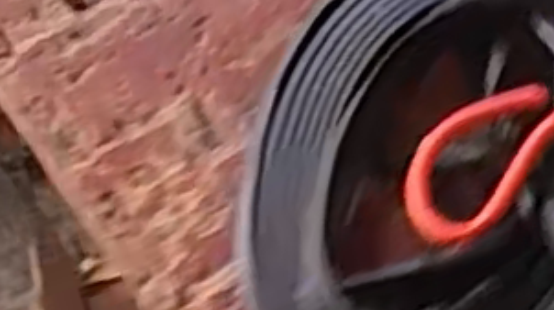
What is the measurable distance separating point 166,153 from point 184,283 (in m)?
0.07

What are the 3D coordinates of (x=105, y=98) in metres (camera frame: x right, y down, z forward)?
(-0.091, -0.030, 0.589)

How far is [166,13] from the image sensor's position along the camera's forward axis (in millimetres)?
611

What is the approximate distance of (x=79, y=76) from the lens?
0.60 meters

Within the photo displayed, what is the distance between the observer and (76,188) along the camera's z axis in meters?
0.56

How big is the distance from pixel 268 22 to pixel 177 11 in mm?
52

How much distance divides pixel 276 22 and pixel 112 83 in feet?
0.31

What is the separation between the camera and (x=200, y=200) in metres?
0.56

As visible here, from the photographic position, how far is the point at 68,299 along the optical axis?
122.8cm

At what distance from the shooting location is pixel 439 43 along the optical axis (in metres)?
0.56

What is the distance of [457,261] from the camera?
0.50 meters

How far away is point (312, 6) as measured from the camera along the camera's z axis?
1.935 feet

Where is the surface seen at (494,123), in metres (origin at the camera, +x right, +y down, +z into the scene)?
(0.105, -0.015, 0.526)

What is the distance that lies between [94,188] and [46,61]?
0.279 ft

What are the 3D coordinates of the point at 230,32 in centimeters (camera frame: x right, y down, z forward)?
(-2.5, -6.7, 60.0)

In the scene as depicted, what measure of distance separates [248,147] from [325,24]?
0.251 ft

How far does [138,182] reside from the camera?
0.56 metres

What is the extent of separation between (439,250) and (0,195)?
3.352 ft

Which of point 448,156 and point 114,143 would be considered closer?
point 448,156
